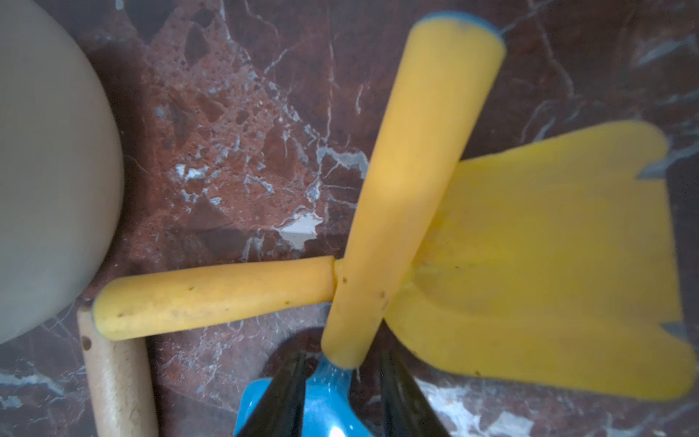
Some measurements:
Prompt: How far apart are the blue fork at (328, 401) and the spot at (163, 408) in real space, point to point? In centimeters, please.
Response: Estimated: 11.3 cm.

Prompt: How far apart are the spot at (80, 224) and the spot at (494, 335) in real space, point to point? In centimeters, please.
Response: Estimated: 17.4 cm.

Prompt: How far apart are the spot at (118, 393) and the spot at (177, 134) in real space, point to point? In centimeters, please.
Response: Estimated: 12.3 cm.

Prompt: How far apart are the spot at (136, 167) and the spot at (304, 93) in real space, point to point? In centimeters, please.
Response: Estimated: 10.1 cm.

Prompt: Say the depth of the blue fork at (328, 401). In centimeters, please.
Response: It's roughly 9.4 cm from the lens.

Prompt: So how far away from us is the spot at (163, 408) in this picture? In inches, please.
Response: That's 5.5 in.

